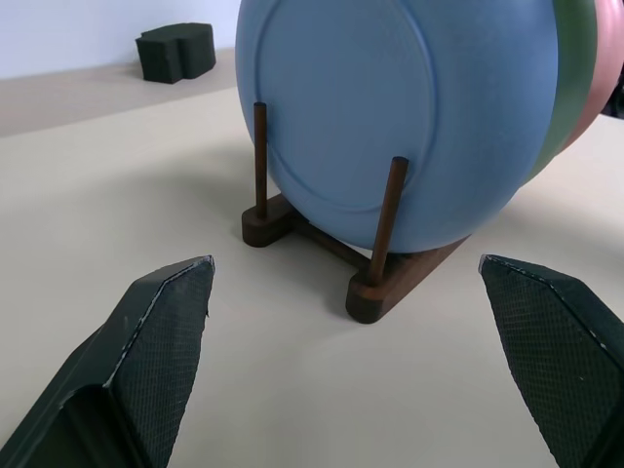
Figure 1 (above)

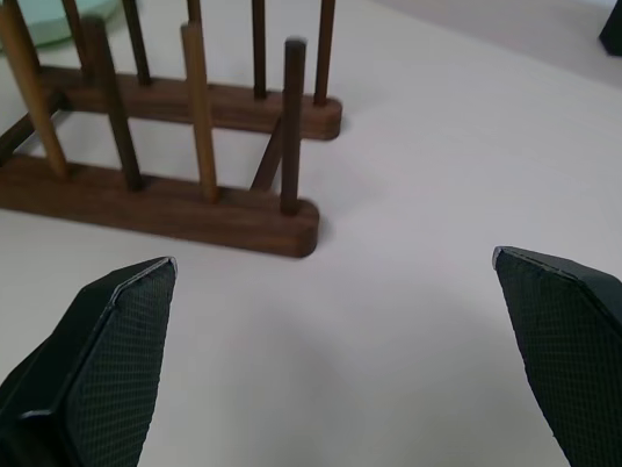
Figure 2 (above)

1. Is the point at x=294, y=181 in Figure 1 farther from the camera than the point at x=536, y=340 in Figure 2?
yes
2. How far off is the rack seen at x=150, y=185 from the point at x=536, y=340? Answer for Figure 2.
18 cm
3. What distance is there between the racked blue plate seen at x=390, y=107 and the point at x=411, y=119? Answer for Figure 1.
1 cm
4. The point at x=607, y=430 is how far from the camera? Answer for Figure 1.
6 cm
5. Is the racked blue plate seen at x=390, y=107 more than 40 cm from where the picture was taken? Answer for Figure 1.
no
